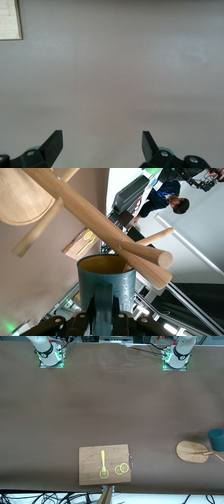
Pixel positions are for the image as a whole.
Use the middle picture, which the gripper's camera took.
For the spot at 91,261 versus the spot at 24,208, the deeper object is the spot at 24,208.
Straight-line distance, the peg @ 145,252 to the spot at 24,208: 0.307 metres.
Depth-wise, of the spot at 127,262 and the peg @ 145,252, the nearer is the peg @ 145,252.
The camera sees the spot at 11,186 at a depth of 0.235 metres.
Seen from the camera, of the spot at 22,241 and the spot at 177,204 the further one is the spot at 177,204.
